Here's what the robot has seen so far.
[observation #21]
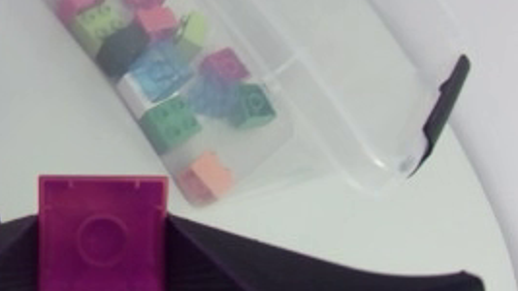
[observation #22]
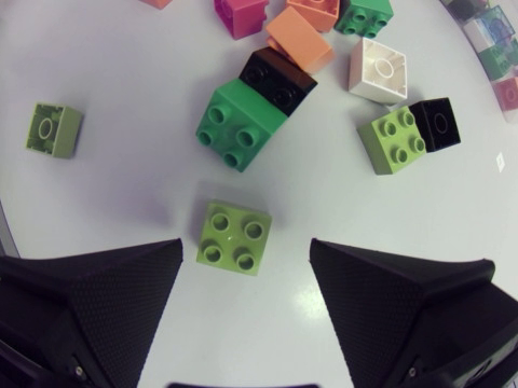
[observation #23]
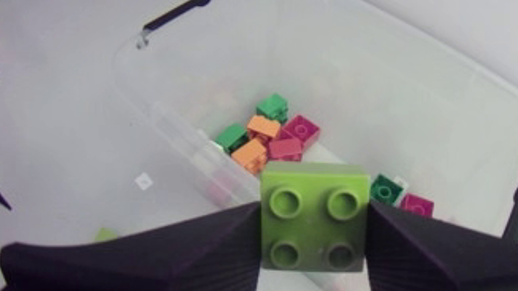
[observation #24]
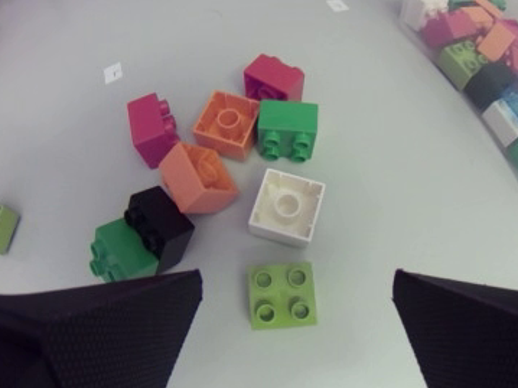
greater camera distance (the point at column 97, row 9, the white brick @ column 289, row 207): point at column 97, row 9
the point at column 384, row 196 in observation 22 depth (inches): 5.5
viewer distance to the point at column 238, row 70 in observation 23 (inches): 14.0
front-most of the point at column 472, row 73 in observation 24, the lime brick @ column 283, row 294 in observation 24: lime brick @ column 283, row 294 in observation 24
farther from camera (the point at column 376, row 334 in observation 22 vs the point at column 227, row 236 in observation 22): point at column 227, row 236 in observation 22
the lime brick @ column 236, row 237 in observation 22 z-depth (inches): 4.6
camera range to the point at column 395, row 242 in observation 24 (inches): 6.9
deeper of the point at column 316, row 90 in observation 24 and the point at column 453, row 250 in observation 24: point at column 316, row 90 in observation 24
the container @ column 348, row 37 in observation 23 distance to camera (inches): 11.7
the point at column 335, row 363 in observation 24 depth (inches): 6.0
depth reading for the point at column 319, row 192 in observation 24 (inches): 6.6
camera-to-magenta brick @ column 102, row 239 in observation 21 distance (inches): 3.8
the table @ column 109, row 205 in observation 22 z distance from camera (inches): 5.1
